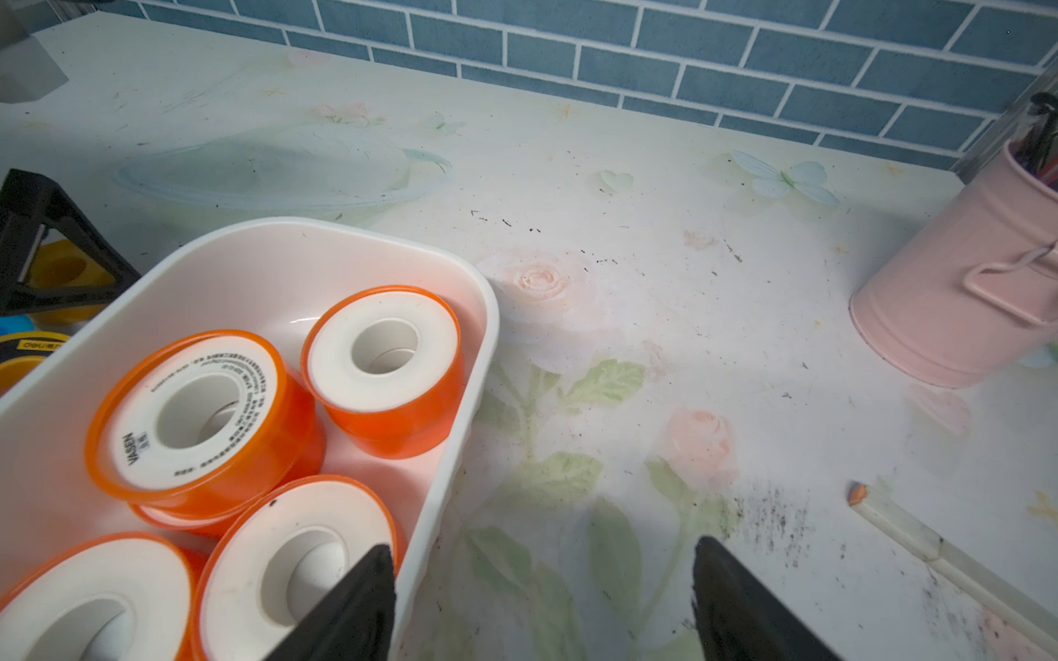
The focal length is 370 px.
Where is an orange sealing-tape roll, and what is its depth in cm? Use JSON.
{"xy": [303, 535], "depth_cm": 15.7}
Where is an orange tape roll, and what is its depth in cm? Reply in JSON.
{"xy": [383, 345], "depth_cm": 19.9}
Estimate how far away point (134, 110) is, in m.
0.38
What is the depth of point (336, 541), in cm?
16.9
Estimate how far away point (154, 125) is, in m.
0.37
